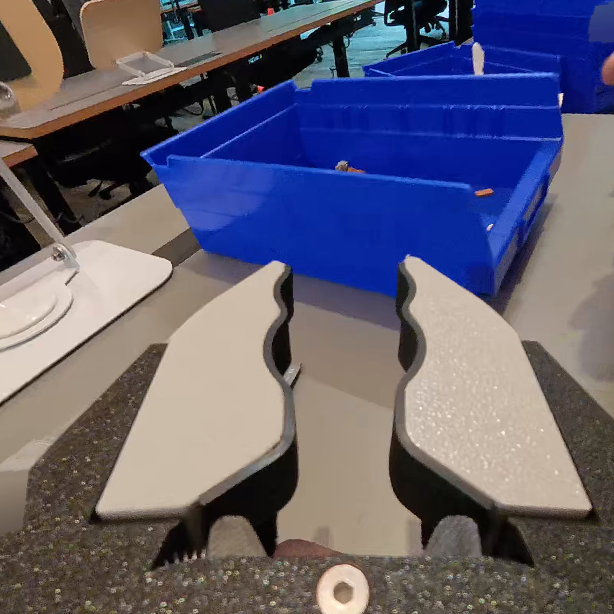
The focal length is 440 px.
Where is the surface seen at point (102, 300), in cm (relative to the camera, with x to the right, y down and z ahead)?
(-17.5, -0.7, 39.9)

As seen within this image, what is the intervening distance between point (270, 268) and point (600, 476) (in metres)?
0.09

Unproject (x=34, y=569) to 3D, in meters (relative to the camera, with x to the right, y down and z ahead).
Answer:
(-0.034, 0.033, 0.060)

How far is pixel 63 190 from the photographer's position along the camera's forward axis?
247.0 cm

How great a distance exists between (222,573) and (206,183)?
0.33 meters

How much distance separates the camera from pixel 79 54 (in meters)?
2.22

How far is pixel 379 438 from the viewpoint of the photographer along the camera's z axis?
23.7cm

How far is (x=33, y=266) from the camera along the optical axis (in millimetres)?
476

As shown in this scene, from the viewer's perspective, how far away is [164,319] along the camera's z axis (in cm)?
36.2

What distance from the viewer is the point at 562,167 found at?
42.0cm

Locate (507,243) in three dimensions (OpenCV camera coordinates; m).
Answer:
(0.128, -0.041, 0.263)

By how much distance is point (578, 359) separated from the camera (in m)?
0.24

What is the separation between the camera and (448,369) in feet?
0.28

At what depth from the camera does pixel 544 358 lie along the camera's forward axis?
8.5 centimetres
